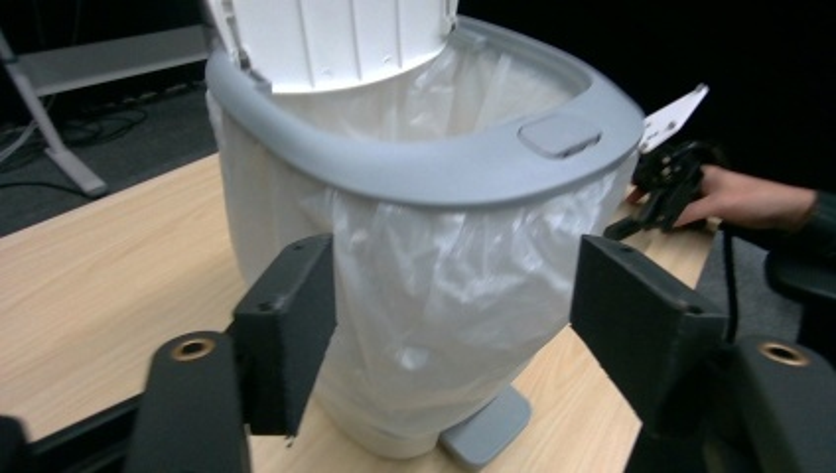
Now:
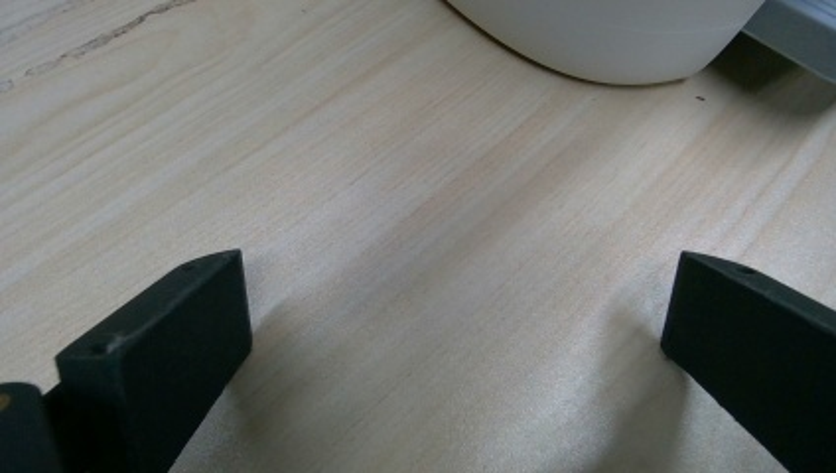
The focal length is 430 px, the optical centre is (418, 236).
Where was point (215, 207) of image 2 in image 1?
out of view
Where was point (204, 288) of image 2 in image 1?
on the gripper
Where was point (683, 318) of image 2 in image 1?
on the gripper
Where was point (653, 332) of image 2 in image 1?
out of view
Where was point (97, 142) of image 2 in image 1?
out of view
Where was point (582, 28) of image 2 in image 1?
[376, 448]
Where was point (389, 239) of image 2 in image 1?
out of view
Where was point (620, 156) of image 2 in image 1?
out of view
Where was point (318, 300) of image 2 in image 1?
out of view
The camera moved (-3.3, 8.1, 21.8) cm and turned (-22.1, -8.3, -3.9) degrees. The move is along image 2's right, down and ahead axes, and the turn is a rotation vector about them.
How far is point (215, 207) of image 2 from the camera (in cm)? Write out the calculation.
Match in image 1: out of view, so can't triangulate
Estimated depth: about 11.5 cm
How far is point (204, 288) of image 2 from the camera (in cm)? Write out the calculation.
Match in image 1: it moves with the camera, so can't triangulate
Estimated depth: about 7.0 cm
